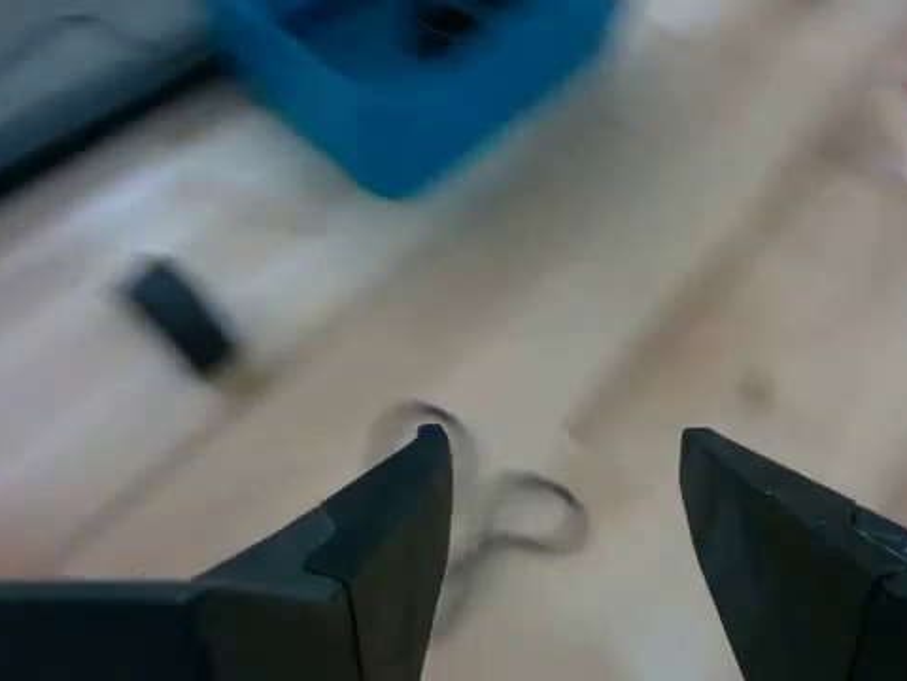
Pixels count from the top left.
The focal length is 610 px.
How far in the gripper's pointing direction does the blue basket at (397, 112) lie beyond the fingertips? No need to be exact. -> 0.13m
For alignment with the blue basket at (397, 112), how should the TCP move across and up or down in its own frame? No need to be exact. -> left by 0.05m, then up by 0.06m
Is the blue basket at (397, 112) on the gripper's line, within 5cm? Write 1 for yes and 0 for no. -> 0
